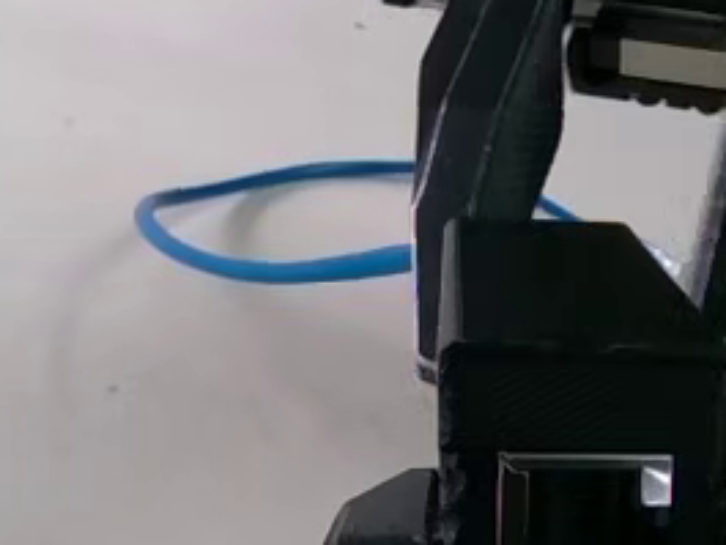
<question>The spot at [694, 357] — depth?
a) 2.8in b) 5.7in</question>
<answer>a) 2.8in</answer>
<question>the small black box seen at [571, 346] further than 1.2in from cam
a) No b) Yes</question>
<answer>b) Yes</answer>
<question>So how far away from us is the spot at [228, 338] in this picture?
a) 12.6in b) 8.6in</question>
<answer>a) 12.6in</answer>
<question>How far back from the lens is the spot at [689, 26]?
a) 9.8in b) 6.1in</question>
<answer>b) 6.1in</answer>
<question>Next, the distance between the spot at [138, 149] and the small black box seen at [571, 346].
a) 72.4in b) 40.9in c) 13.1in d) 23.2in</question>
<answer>c) 13.1in</answer>
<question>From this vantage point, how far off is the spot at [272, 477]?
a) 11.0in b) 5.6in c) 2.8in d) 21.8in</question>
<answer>a) 11.0in</answer>
